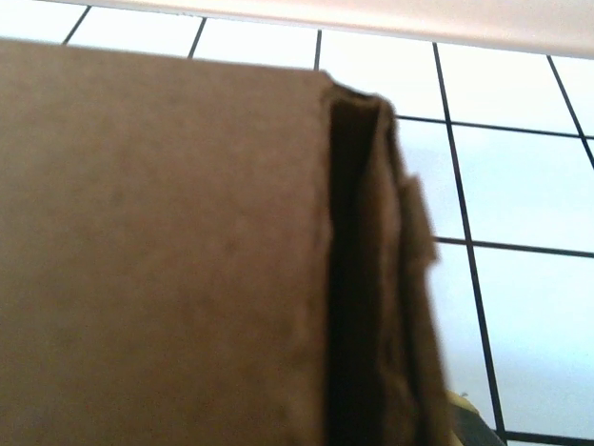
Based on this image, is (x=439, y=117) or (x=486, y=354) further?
(x=439, y=117)

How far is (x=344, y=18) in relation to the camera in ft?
1.115

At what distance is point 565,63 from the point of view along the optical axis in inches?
12.52

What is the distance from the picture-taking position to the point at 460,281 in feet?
0.681

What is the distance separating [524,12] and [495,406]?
13.23 inches

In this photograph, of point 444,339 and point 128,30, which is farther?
point 128,30

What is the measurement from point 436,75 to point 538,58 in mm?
100

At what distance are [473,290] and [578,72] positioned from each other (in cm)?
23.9

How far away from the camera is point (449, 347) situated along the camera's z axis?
18.8cm

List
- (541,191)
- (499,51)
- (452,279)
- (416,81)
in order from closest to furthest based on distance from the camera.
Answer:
(452,279), (541,191), (416,81), (499,51)

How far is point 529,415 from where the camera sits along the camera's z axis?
17.4 cm

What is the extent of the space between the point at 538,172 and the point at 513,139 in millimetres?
31

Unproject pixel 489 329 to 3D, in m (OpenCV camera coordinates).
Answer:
(0.101, 0.055, 0.194)

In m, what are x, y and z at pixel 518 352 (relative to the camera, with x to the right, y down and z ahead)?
(0.113, 0.066, 0.189)

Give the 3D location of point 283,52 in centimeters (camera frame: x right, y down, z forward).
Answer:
(-1.1, -13.7, 30.4)

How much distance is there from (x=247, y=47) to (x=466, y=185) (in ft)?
0.659

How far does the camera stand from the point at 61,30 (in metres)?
0.304

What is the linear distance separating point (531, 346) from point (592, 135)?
18.1 centimetres

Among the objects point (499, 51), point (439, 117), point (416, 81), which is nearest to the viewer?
point (439, 117)

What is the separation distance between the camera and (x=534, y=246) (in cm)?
22.2

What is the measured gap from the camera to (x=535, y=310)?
0.201 metres

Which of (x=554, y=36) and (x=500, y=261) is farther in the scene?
(x=554, y=36)

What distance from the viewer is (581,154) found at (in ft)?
0.864
